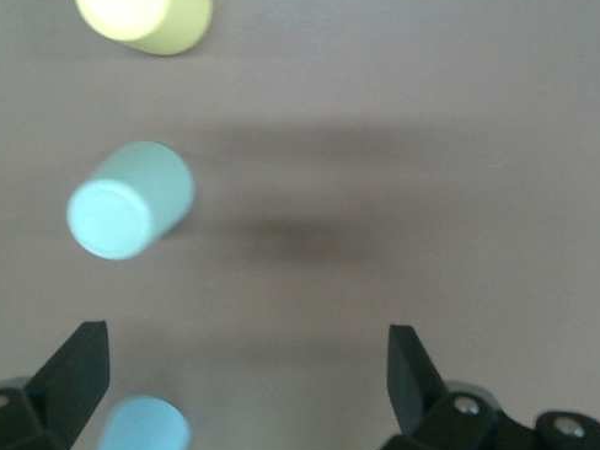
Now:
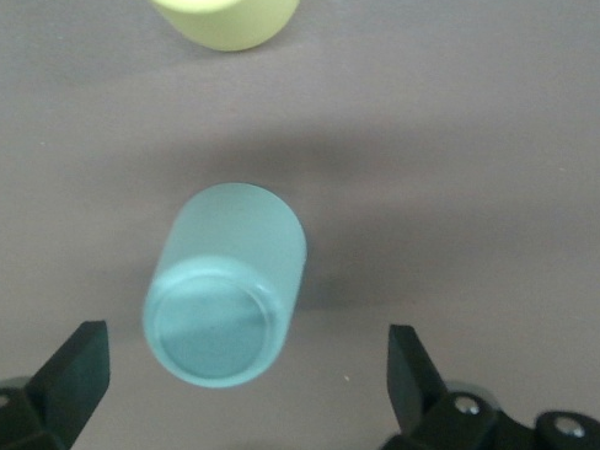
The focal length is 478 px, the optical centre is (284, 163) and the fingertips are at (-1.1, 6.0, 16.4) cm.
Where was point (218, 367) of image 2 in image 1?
[107, 244]
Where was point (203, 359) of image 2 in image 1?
[99, 238]
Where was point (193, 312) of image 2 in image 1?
[96, 209]
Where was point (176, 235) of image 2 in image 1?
[100, 167]
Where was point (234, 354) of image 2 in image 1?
[116, 238]
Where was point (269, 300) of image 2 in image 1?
[144, 212]
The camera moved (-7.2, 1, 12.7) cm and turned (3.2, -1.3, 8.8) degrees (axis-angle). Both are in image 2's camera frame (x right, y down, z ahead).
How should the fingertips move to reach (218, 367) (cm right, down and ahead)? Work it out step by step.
In image 1: (107, 244)
Lens distortion: small
Without the rotation = (107, 244) rotated by (-3.2, 1.3, -8.8) degrees = (134, 296)
Shift in x = 134 − 218 = -84 px
Pixels from centre = 134 − 284 = -150 px
Depth = (focal length × move right − pixels from centre × move ahead) / shift = (478 × (-7.2) − (-150) × 12.7) / (-84) = (-3441.6 − (-1905)) / (-84) = -1536.6 / (-84) = 18.3 cm
Right of the camera = (x − centre x) × depth / focal length = (218 − 284) × 18.3 / 478 = -2.5 cm
Down from the camera = (y − centre y) × depth / focal length = (367 − 163) × 18.3 / 478 = 7.8 cm
From the fingertips = (right, down, depth) − fingertips = (-2.5, 7.8, 18.3) − (-1.1, 6.0, 16.4) = (-1.4, 1.8, 1.9) cm
Would the fingertips close on that exact spot? no
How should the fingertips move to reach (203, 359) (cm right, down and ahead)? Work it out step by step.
In image 1: (99, 238)
Lens distortion: small
Without the rotation = (99, 238) rotated by (-3.2, 1.3, -8.8) degrees = (125, 292)
Shift in x = 125 − 203 = -78 px
Pixels from centre = 125 − 284 = -159 px
Depth = (focal length × move right − pixels from centre × move ahead) / shift = (478 × (-7.2) − (-159) × 12.7) / (-78) = (-3441.6 − (-2019.3)) / (-78) = -1422.3 / (-78) = 18.2 cm
Right of the camera = (x − centre x) × depth / focal length = (203 − 284) × 18.2 / 478 = -3.1 cm
Down from the camera = (y − centre y) × depth / focal length = (359 − 163) × 18.2 / 478 = 7.5 cm
From the fingertips = (right, down, depth) − fingertips = (-3.1, 7.5, 18.2) − (-1.1, 6.0, 16.4) = (-2.0, 1.5, 1.8) cm
Would the fingertips close on that exact spot? no
